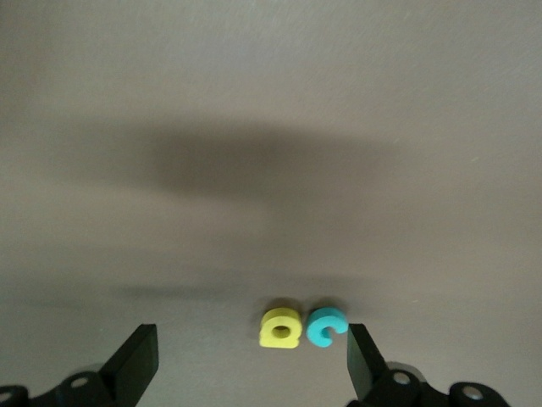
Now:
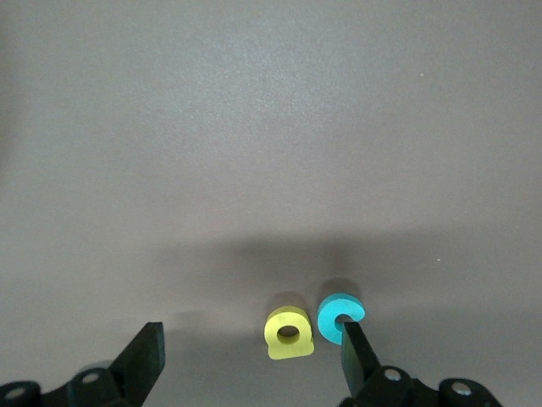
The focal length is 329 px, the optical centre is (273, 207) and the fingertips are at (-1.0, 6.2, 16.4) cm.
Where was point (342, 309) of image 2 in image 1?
[329, 323]
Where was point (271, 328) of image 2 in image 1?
[266, 326]
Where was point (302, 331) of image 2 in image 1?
[294, 331]
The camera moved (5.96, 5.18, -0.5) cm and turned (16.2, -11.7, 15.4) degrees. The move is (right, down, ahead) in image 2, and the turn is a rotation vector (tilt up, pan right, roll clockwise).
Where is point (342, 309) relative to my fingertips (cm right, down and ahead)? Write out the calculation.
In image 1: (329, 323)
Lens distortion: small
Corrected for the turn = (329, 323) rotated by (-16.2, 11.7, -15.4) degrees = (468, 421)
Disparity in x = 468 − 342 = 126 px
Pixels from centre = 468 − 273 = 195 px
Depth = (focal length × move right − pixels from centre × move ahead) ÷ disparity = (329 × 5.96 − 195 × (-0.5)) ÷ 126 = (1960.84 − (-97.5)) ÷ 126 = 2058.34 ÷ 126 = 16.3 cm
Right of the camera = (x − centre x) × depth ÷ focal length = (342 − 273) × 16.3 ÷ 329 = 3.4 cm
Down from the camera = (y − centre y) × depth ÷ focal length = (309 − 207) × 16.3 ÷ 329 = 5.1 cm
From the fingertips = (right, down, depth) − fingertips = (3.4, 5.1, 16.3) − (-1.0, 6.2, 16.4) = (4.4, -1.1, -0.1) cm
If I closed now, would that point be between the fingertips? maybe
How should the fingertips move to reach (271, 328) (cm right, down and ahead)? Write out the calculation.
In image 1: (266, 326)
Lens distortion: small
Corrected for the turn = (266, 326) rotated by (-16.2, 11.7, -15.4) degrees = (391, 439)
Disparity in x = 391 − 271 = 120 px
Pixels from centre = 391 − 273 = 118 px
Depth = (focal length × move right − pixels from centre × move ahead) ÷ disparity = (329 × 5.96 − 118 × (-0.5)) ÷ 120 = (1960.84 − (-59)) ÷ 120 = 2019.84 ÷ 120 = 16.8 cm
Right of the camera = (x − centre x) × depth ÷ focal length = (271 − 273) × 16.8 ÷ 329 = -0.1 cm
Down from the camera = (y − centre y) × depth ÷ focal length = (328 − 207) × 16.8 ÷ 329 = 6.2 cm
From the fingertips = (right, down, depth) − fingertips = (-0.1, 6.2, 16.8) − (-1.0, 6.2, 16.4) = (0.9, 0.0, 0.4) cm
If I closed now, would that point be between the fingertips? yes
